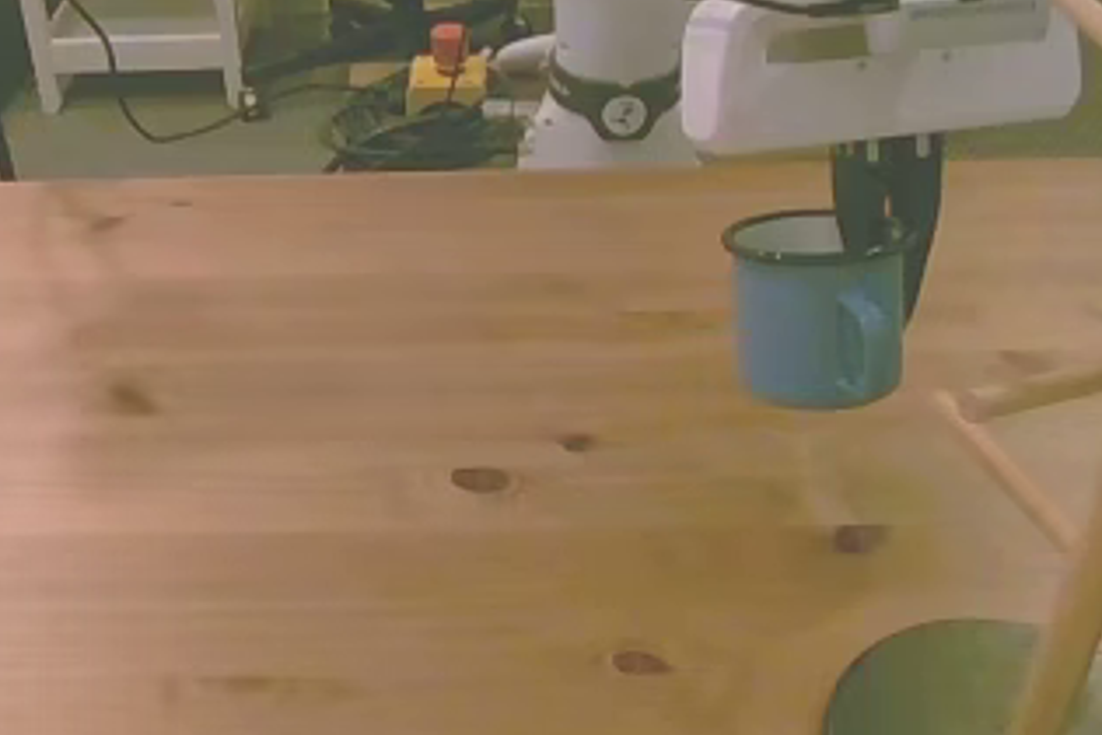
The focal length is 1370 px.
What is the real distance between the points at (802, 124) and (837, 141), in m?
0.03
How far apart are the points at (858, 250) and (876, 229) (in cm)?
1.6
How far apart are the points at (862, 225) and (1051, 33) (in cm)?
12.9
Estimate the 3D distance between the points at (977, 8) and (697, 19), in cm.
13.6
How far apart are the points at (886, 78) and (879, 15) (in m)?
0.03
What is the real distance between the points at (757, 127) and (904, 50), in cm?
8.2
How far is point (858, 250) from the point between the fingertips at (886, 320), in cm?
4.0
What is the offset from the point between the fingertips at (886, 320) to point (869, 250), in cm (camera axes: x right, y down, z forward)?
-1.5, -3.4, -2.0
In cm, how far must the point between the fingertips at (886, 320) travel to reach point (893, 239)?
4.4
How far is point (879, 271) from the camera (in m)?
0.66
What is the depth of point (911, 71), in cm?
64.3
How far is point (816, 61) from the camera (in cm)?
63.2
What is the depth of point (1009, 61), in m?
0.66
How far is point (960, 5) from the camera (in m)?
0.65
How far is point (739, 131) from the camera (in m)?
0.63
